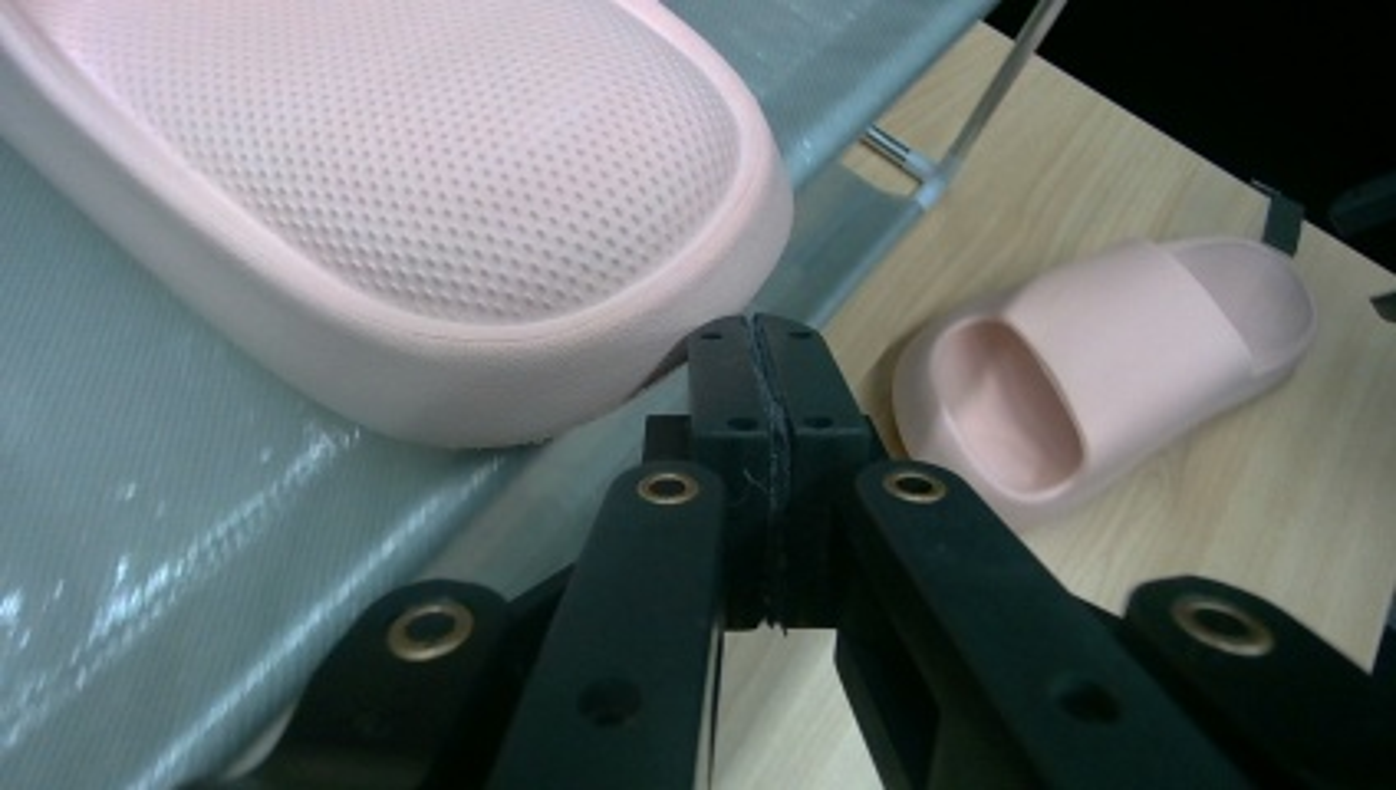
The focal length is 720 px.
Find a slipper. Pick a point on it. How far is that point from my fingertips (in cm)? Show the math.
Where the fingertips would meet: at (729, 364), depth: about 10.8 cm
Slipper: at (1084, 367), depth: about 29.4 cm
Ahead = object depth - fingertip depth = 29.4 - 10.8 = 18.6 cm
Right of the fingertips: about 15.5 cm
Down from the fingertips: about -0.7 cm
Distance = sqrt(ahead^2 + right^2 + down^2) = sqrt(18.6^2 + 15.5^2 + (-0.7)^2) = 24.2 cm
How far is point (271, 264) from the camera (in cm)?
9.7
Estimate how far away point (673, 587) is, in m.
0.06
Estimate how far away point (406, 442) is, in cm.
11.2
